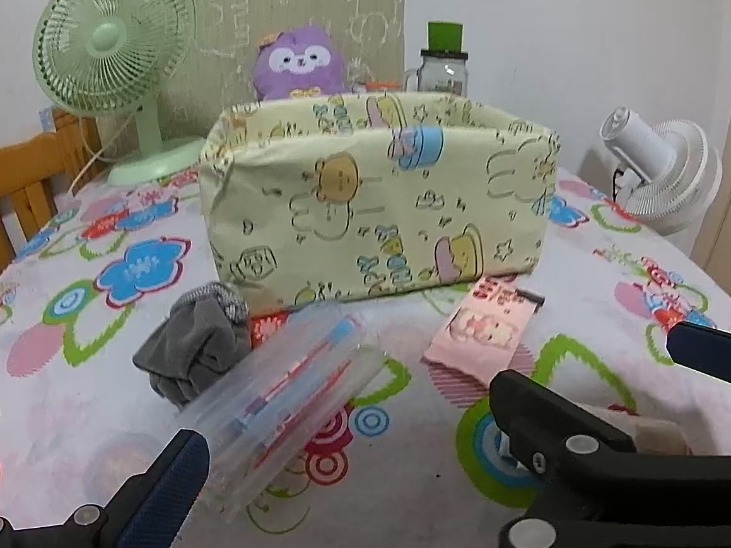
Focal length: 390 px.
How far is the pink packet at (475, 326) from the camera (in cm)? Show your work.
True size ≈ 3.8 cm
Endpoints: (451, 314), (517, 347)
Size in the image = sqrt((517 - 451)^2 + (347 - 314)^2) = 74 px
Distance from the camera = focal length * true size / size in the image = 390 * 3.8 / 74 = 20.0 cm
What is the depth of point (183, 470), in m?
0.09
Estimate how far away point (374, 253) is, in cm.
20.0
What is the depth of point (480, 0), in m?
0.50
